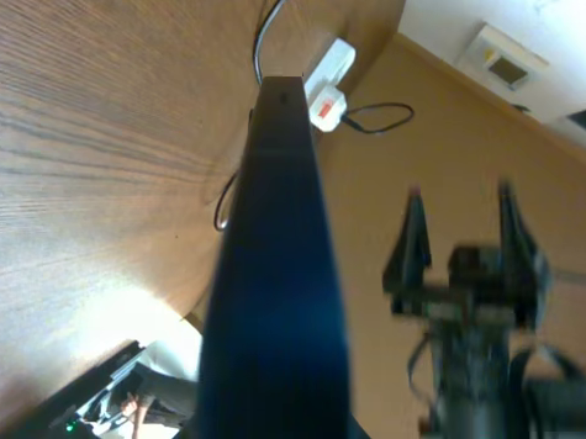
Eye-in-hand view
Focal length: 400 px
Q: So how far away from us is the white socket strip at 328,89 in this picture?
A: It's roughly 498 millimetres from the lens.
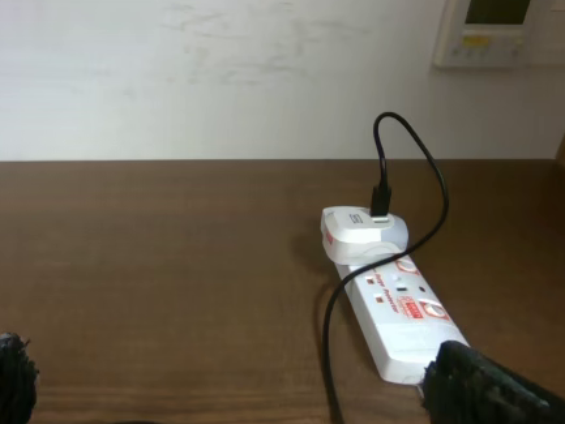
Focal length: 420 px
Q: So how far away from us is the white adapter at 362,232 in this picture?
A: It's roughly 374 millimetres from the lens.
